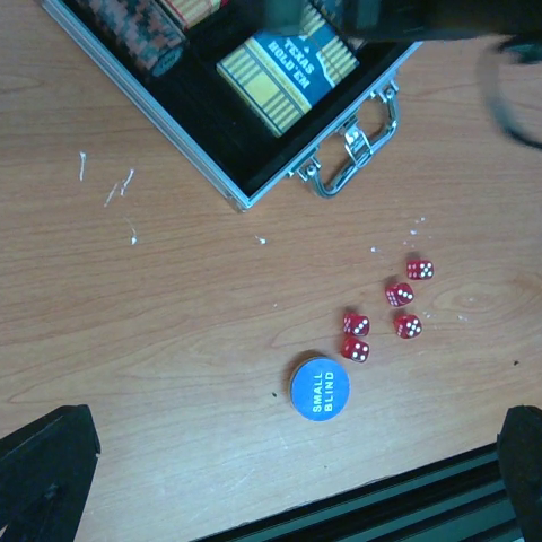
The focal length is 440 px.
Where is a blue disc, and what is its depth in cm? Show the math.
Pixel: (320, 390)
Endpoints: (320, 357), (320, 420)
Apparent span = 420 - 357 = 63 px
Physical span ~ 4.7 cm
Depth = focal length * physical span / apparent span = 440 * 4.7 / 63 = 32.8 cm
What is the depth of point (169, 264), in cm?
31.2
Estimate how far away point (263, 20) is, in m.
0.152
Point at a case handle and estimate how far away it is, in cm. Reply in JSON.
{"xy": [350, 147], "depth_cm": 34.2}
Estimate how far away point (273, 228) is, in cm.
33.7
